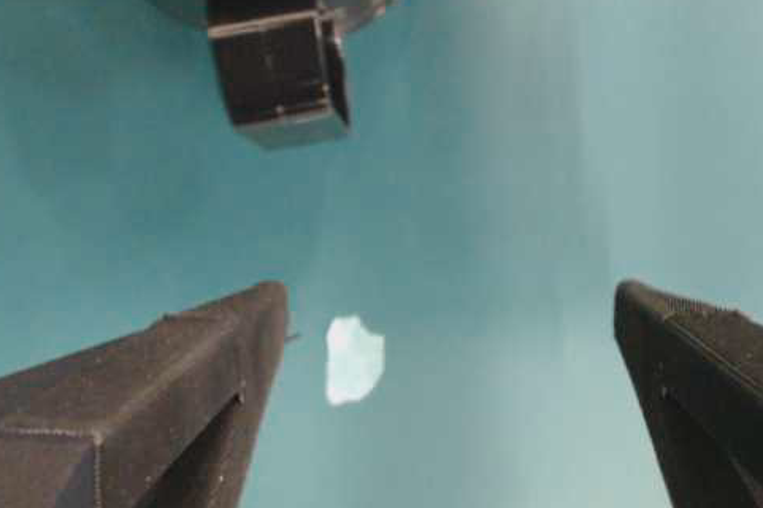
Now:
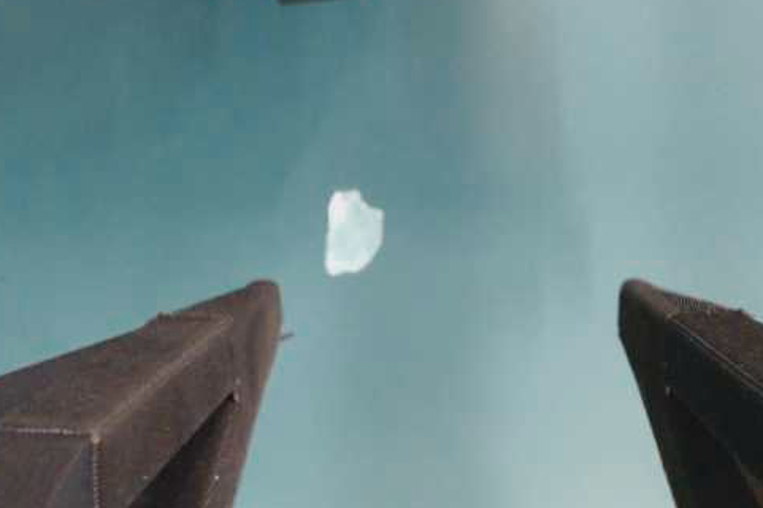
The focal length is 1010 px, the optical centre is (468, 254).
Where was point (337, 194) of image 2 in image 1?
[335, 322]
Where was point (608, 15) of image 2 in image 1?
[607, 125]
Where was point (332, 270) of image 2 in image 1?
[333, 399]
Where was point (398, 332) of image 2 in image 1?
[404, 460]
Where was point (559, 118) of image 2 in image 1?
[560, 233]
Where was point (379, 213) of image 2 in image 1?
[381, 339]
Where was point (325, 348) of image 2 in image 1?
[330, 479]
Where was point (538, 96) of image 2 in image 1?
[538, 211]
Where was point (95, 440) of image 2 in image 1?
on the gripper
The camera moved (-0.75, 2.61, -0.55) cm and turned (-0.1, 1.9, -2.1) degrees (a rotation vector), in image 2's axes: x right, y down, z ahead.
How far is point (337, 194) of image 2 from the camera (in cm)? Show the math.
Match in image 1: (335, 322)
Lens distortion: small
With the camera's turn undone = (335, 322) rotated by (0.1, -1.9, 2.1) degrees = (298, 315)
Disparity in y = 315 − 194 = 121 px
Pixels from centre = 315 − 254 = 61 px
Depth = (focal length × move down − pixels from centre × move ahead) ÷ disparity = (1010 × 2.61 − 61 × (-0.55)) ÷ 121 = (2636.1 − (-33.55)) ÷ 121 = 2669.65 ÷ 121 = 22.1 cm
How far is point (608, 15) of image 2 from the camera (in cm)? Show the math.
Match in image 1: (607, 125)
Lens distortion: small
With the camera's turn undone = (607, 125) rotated by (0.1, -1.9, 2.1) degrees = (578, 128)
Disparity in y = 128 − 15 = 113 px
Pixels from centre = 128 − 254 = -126 px
Depth = (focal length × move down − pixels from centre × move ahead) ÷ disparity = (1010 × 2.61 − (-126) × (-0.55)) ÷ 113 = (2636.1 − 69.3) ÷ 113 = 2566.8 ÷ 113 = 22.7 cm
